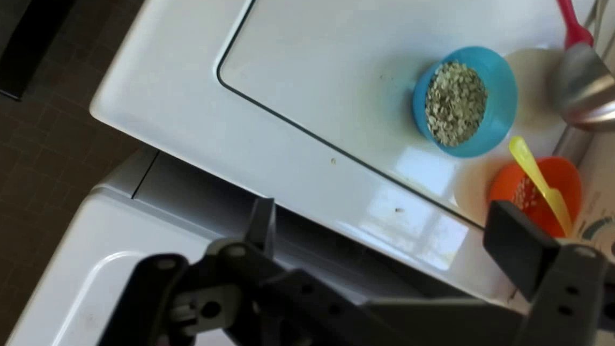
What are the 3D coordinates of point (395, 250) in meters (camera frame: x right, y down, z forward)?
(0.105, 0.093, 0.474)

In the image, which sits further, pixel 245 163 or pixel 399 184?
pixel 399 184

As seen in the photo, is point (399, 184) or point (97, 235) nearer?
point (97, 235)

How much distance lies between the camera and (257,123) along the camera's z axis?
1.335ft

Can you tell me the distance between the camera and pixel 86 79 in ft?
3.759

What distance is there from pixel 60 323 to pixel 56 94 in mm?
971

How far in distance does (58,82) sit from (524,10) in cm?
117.3

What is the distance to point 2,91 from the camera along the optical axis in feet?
3.480

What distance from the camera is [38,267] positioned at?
1189 millimetres

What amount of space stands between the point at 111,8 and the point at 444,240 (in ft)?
3.702

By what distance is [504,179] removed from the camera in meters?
0.498

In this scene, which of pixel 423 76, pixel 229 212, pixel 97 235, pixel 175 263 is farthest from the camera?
pixel 229 212

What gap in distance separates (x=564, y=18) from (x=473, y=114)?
18.6 cm

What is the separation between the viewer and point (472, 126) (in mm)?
458

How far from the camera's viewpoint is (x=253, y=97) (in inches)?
15.88

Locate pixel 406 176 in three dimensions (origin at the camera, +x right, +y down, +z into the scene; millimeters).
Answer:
(117, 4, 468)

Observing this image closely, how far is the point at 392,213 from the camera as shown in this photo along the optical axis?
468 millimetres

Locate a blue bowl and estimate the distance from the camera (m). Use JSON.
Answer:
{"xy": [501, 99], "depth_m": 0.457}
